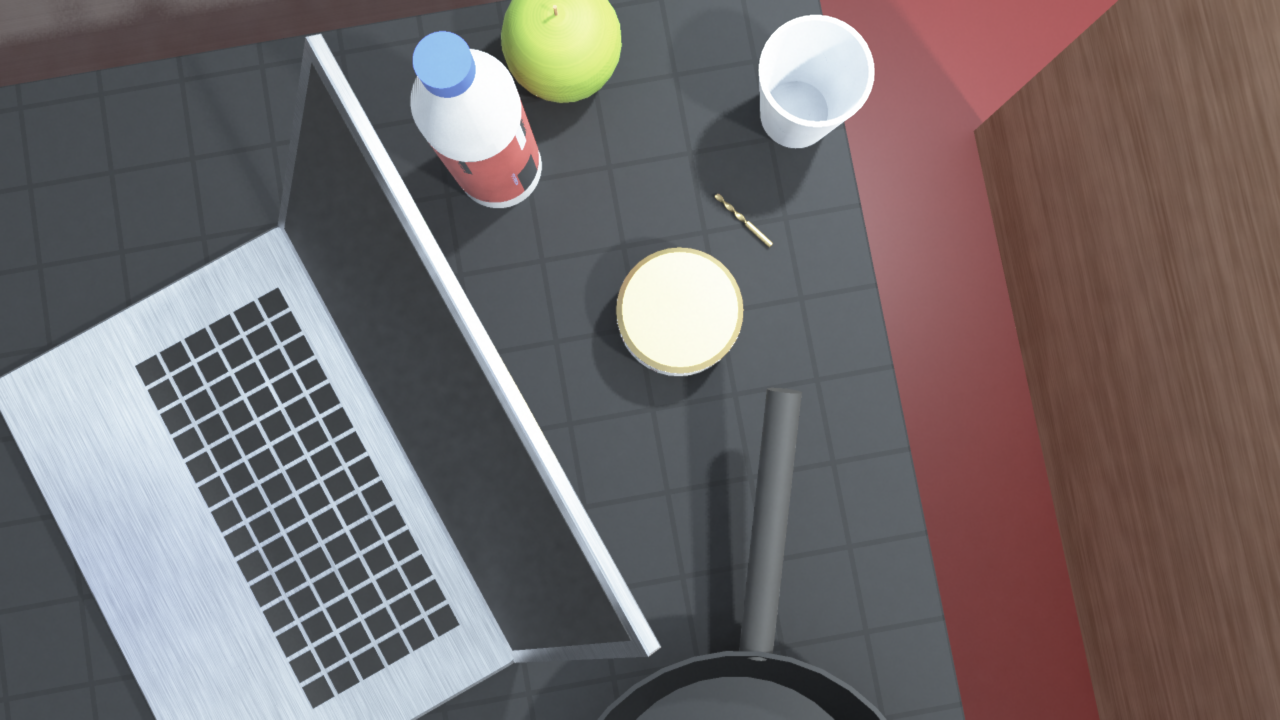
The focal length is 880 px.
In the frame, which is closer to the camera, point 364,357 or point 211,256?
point 364,357

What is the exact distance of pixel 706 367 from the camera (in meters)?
0.59

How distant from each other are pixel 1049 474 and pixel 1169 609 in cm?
26.2

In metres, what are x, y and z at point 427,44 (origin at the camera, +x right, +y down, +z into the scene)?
(-0.109, -0.161, 0.451)

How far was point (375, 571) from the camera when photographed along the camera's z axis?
59.4cm

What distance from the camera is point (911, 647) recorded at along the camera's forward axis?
602 millimetres

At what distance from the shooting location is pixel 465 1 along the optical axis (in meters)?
1.05

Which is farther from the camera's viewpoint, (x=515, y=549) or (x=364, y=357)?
(x=364, y=357)

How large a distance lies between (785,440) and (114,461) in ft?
1.48

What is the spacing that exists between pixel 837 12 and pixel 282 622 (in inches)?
42.76

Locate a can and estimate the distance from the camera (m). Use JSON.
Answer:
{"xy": [679, 311], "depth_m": 0.586}

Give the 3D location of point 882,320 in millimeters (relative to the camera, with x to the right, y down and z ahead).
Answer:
(171, -28, 621)

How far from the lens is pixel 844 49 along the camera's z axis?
0.58 m

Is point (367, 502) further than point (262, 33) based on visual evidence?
No

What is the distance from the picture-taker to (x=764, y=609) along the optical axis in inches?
21.86

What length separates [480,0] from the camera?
3.453 ft

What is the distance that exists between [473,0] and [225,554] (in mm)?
725

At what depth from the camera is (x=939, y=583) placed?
1.20 m
